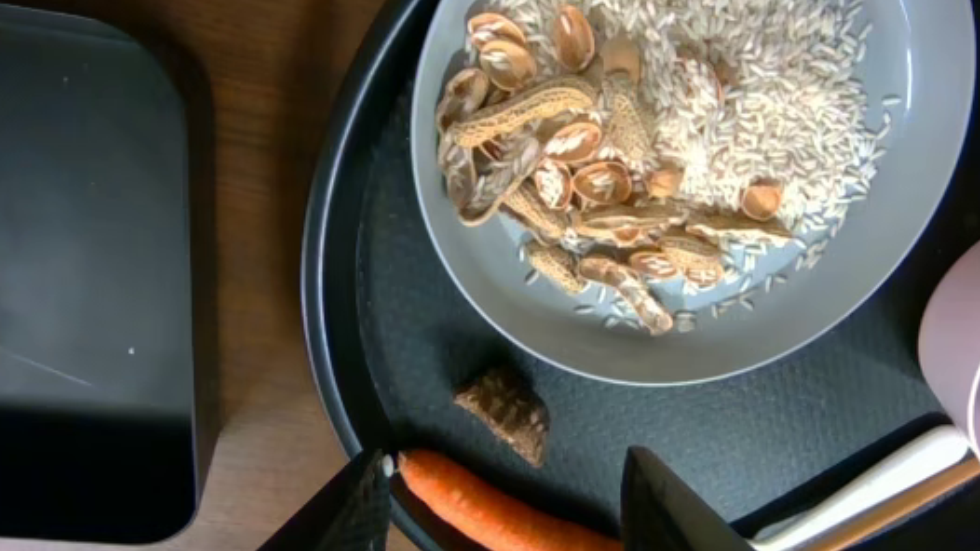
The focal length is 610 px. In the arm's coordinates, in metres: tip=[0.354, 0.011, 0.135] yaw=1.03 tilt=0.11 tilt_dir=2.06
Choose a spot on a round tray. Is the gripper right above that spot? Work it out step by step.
Round tray: at (766, 434)
Going straight down, the gripper lands at: (487, 228)
Error right in the image ~ 0.125 m
Error up in the image ~ -0.102 m
Image right, in the arm's axes = (cos(yaw), sin(yaw)) = (cos(1.03), sin(1.03)) = (0.515, 0.857)
Image up, in the arm's axes = (-sin(yaw), cos(yaw)) = (-0.857, 0.515)
Move = error right * image right + error up * image up = 0.125 * (0.515, 0.857) + (-0.102) * (-0.857, 0.515) = (0.152, 0.055) m
Goal = tip + move = (0.354, 0.011) + (0.152, 0.055) = (0.506, 0.066) m
Distance to move = sqrt(0.152**2 + 0.055**2) = 0.162 m
Lined up (within 0.02 m)? 0.162 >= 0.02, so no
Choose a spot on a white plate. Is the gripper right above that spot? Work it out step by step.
White plate: at (921, 60)
Going straight down, the gripper lands at: (487, 228)
Error right in the image ~ 0.146 m
Error up in the image ~ 0.060 m
Image right, in the arm's axes = (cos(yaw), sin(yaw)) = (cos(1.03), sin(1.03)) = (0.515, 0.857)
Image up, in the arm's axes = (-sin(yaw), cos(yaw)) = (-0.857, 0.515)
Move = error right * image right + error up * image up = 0.146 * (0.515, 0.857) + 0.060 * (-0.857, 0.515) = (0.024, 0.156) m
Goal = tip + move = (0.354, 0.011) + (0.024, 0.156) = (0.378, 0.167) m
Distance to move = sqrt(0.024**2 + 0.156**2) = 0.158 m
Lined up (within 0.02 m)? 0.158 >= 0.02, so no
